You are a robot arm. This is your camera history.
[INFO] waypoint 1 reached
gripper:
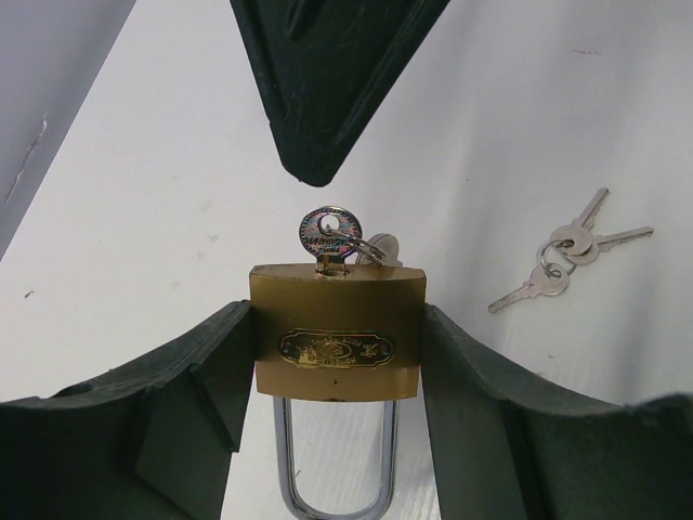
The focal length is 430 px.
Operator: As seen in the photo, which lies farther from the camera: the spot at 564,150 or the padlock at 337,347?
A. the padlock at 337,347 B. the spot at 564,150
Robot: B
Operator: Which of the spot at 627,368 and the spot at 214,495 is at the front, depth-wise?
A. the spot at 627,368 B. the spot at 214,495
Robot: B
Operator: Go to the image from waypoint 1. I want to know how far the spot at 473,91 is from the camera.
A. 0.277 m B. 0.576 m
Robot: A
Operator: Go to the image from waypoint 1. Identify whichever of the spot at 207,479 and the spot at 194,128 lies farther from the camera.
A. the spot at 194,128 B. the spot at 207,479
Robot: A
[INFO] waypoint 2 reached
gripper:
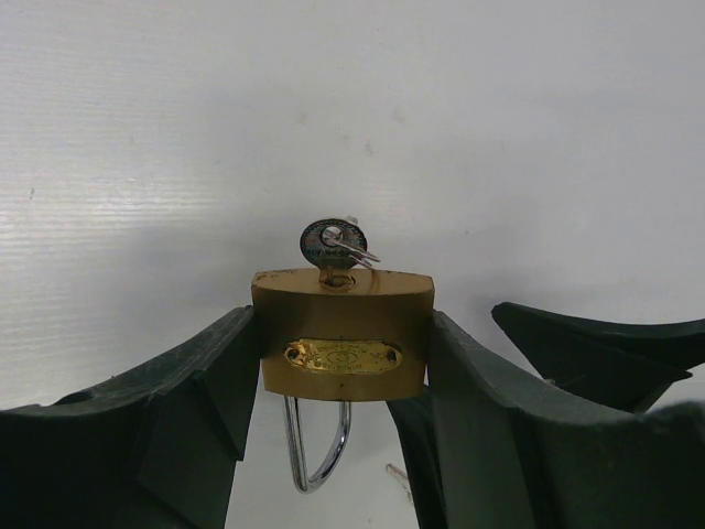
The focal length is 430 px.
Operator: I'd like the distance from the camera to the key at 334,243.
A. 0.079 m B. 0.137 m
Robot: B
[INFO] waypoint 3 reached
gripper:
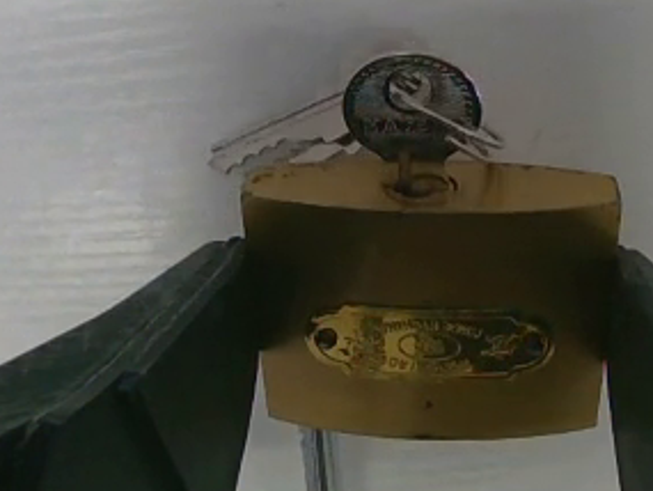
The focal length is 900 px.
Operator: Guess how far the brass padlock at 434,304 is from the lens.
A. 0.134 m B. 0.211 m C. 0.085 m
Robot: A
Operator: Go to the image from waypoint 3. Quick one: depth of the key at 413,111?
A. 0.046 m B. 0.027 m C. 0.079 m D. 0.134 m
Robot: D
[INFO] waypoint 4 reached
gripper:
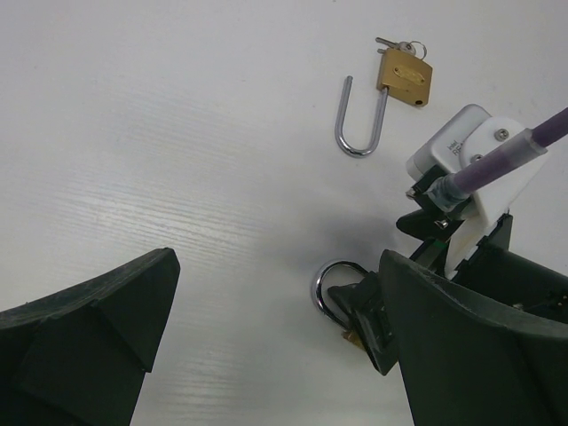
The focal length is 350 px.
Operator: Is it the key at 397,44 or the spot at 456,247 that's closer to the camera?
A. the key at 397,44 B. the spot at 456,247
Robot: B
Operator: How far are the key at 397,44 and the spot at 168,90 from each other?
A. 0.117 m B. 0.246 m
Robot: B
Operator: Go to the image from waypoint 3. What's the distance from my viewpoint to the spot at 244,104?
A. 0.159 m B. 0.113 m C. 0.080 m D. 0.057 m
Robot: A
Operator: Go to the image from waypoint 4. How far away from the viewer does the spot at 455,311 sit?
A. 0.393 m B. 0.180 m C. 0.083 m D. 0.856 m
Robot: C
